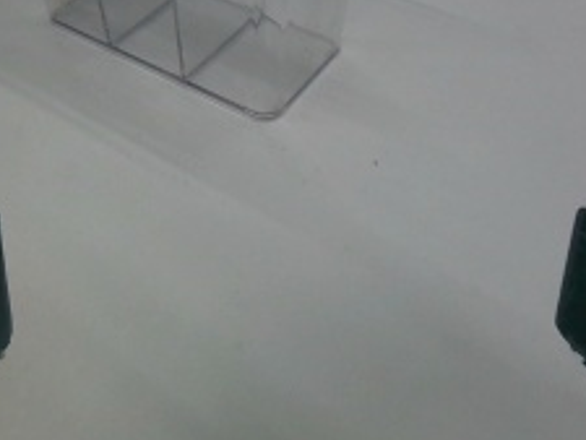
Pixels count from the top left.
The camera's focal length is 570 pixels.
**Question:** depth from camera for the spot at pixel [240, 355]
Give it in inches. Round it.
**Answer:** approx. 6 inches

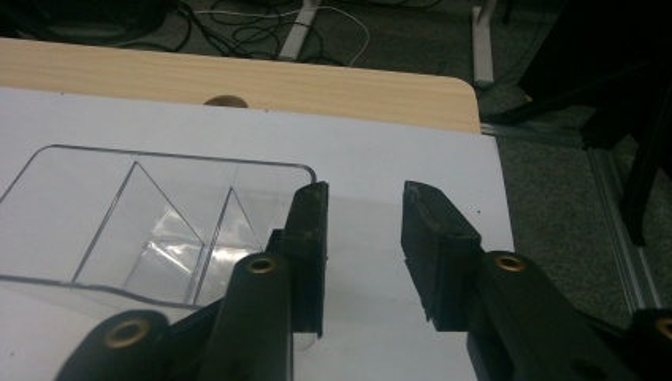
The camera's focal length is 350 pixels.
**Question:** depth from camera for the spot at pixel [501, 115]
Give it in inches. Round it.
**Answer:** approx. 43 inches

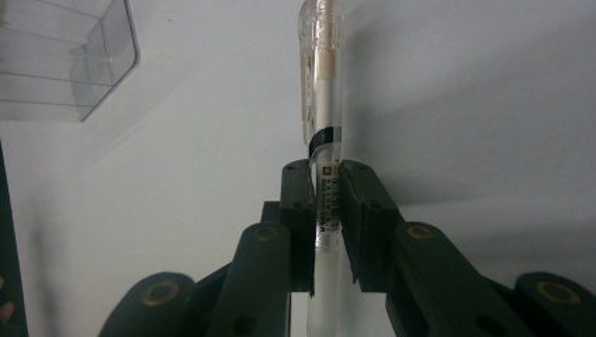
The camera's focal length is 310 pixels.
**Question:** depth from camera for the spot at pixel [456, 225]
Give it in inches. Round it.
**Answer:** approx. 4 inches

